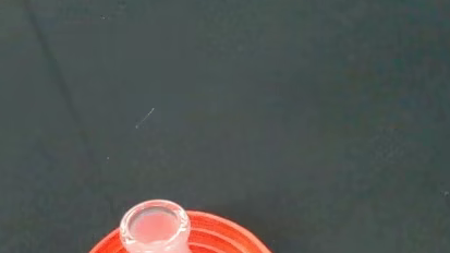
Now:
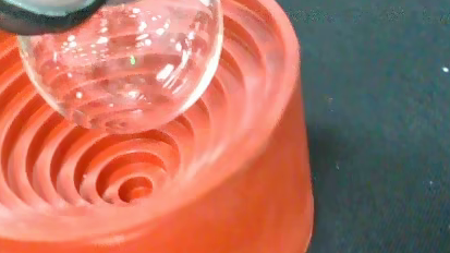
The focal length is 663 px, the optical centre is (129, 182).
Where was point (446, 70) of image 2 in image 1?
out of view
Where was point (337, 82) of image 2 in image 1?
out of view
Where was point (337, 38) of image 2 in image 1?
[317, 228]
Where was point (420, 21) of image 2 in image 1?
[371, 224]
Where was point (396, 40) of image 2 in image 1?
[354, 238]
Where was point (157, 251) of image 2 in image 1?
out of view
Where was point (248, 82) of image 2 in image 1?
out of view
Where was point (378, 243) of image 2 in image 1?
out of view
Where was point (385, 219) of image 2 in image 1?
out of view
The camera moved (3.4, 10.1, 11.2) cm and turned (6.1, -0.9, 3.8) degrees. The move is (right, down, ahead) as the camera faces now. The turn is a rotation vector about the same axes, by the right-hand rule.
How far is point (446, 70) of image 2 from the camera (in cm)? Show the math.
Match in image 1: out of view, so can't triangulate
Depth by eye ~ 20.0 cm
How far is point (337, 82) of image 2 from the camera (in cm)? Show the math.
Match in image 1: out of view, so can't triangulate
Depth by eye ~ 20.9 cm
